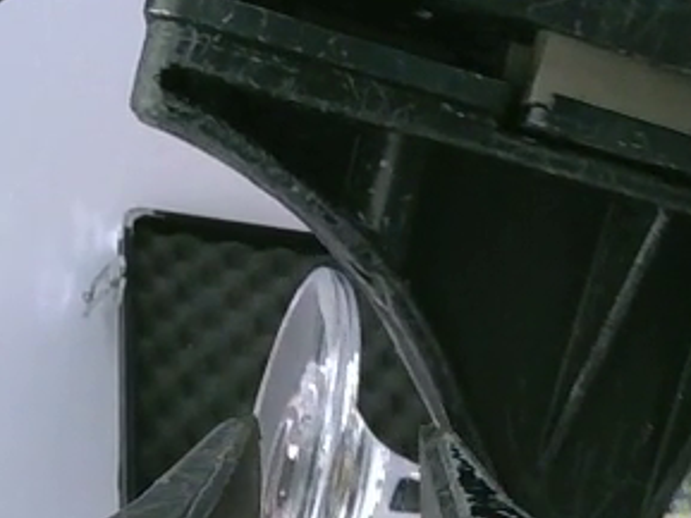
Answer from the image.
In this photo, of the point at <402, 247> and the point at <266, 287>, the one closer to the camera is the point at <402, 247>.
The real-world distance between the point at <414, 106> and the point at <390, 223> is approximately 1.7 centimetres.
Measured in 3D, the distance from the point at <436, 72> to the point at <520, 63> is 1.2 centimetres.
